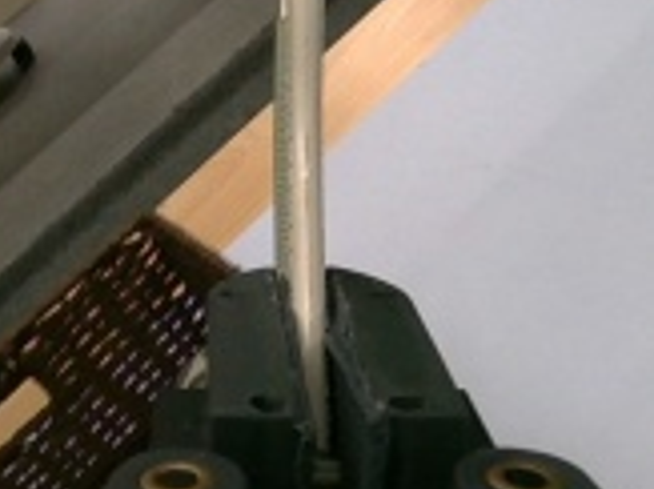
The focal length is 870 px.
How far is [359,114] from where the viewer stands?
59.9 centimetres

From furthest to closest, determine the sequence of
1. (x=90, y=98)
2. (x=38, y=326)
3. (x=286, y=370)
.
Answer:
(x=90, y=98)
(x=38, y=326)
(x=286, y=370)

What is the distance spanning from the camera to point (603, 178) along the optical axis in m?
0.483

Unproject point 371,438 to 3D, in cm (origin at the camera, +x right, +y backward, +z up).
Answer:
(0.4, -8.1, -1.8)

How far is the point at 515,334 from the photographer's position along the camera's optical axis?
439 mm

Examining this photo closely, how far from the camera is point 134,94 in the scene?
172.8cm

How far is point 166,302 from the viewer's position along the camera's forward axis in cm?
42.8

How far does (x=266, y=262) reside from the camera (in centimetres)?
51.6

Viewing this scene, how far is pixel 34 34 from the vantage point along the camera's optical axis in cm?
200.3

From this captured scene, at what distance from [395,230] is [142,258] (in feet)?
0.522

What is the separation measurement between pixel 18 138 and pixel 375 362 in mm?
1812

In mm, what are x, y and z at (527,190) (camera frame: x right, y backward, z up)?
(107, -494, 29)

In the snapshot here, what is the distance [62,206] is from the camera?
1.577 metres

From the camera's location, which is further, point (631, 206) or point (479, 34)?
point (479, 34)

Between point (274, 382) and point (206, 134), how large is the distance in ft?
5.009

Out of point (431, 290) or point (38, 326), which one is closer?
point (38, 326)

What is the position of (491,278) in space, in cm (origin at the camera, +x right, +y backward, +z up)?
(8.3, -46.4, -1.8)

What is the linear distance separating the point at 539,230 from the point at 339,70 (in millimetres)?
224

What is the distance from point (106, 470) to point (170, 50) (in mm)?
1453

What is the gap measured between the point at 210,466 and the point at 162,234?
326 mm

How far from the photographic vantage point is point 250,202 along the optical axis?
0.576 meters

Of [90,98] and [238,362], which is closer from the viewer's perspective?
[238,362]

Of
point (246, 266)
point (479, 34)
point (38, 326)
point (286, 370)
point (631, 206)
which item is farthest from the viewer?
point (479, 34)
